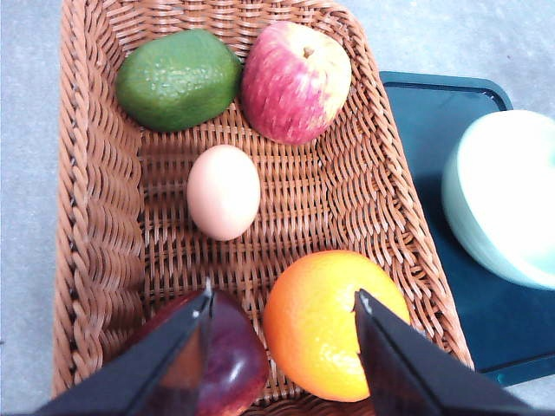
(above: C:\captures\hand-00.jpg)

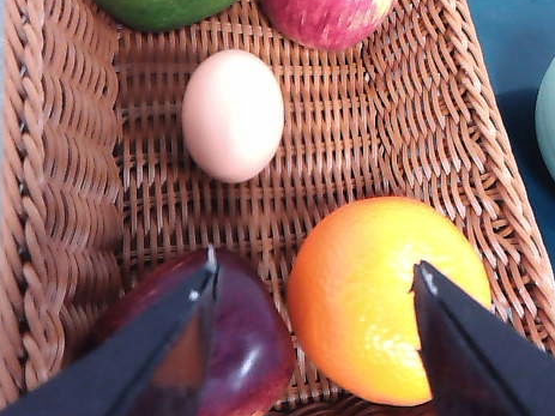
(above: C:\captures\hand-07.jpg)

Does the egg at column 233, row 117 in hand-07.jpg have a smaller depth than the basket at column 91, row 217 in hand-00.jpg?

No

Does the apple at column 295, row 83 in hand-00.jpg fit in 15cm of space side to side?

Yes

